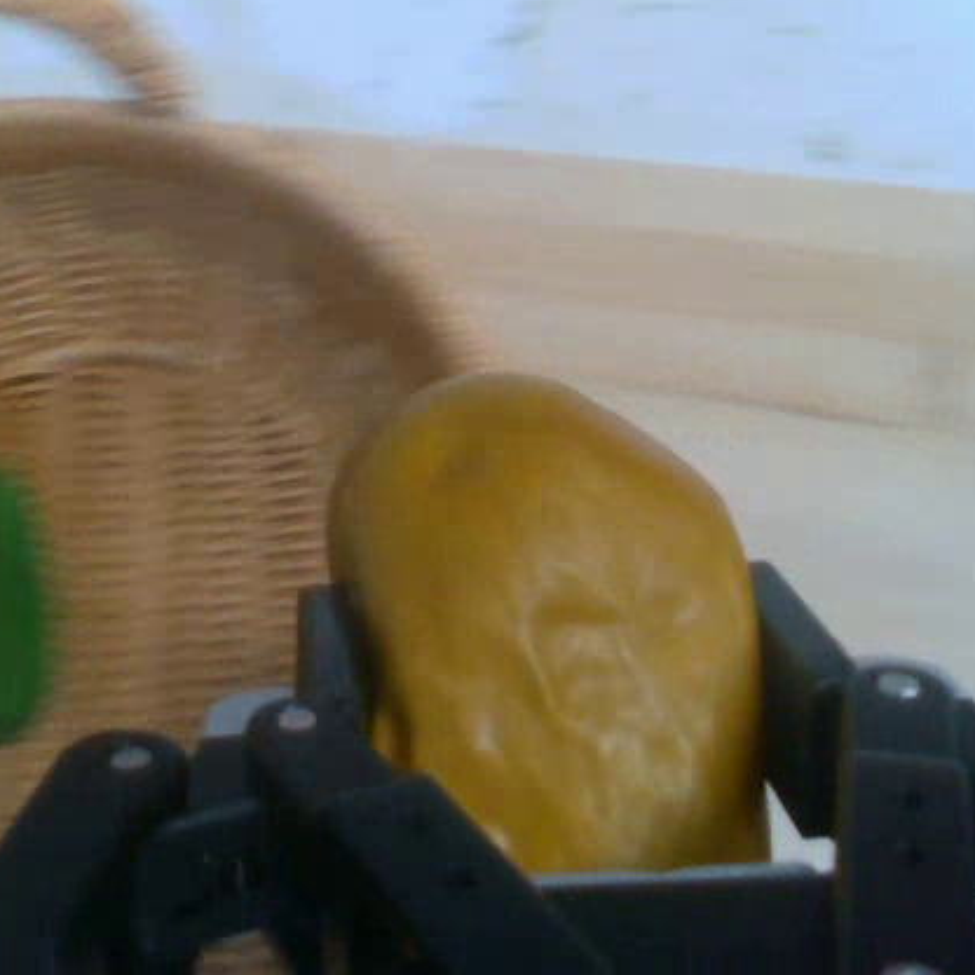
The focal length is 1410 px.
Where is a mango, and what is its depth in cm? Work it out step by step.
Position in the image: (561, 626)
Endpoints: (368, 634), (756, 612)
Apparent span = sqrt((756 - 368)**2 + (634 - 612)**2) = 389 px
Actual span ~ 4.4 cm
Depth = focal length * actual span / apparent span = 1410 * 4.4 / 389 = 15.9 cm
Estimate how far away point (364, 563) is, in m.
0.170
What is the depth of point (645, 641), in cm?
15.4
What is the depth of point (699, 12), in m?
0.417
